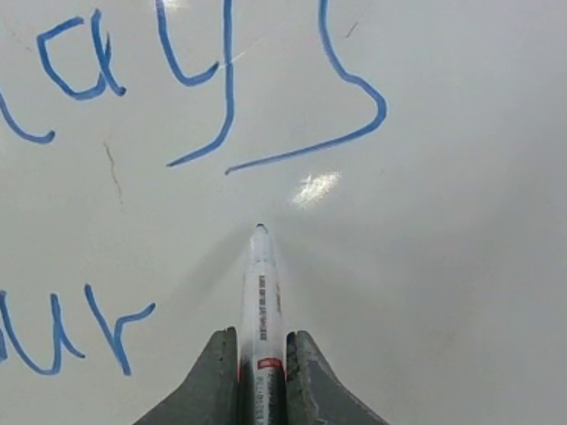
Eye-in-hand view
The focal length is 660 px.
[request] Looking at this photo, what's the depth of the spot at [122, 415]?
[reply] 27.1 cm
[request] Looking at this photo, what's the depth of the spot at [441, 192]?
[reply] 24.1 cm
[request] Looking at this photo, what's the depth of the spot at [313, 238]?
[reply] 24.5 cm
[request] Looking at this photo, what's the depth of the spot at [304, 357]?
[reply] 12.0 cm
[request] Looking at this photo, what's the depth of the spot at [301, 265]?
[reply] 24.9 cm
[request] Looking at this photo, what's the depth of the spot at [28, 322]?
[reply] 25.3 cm
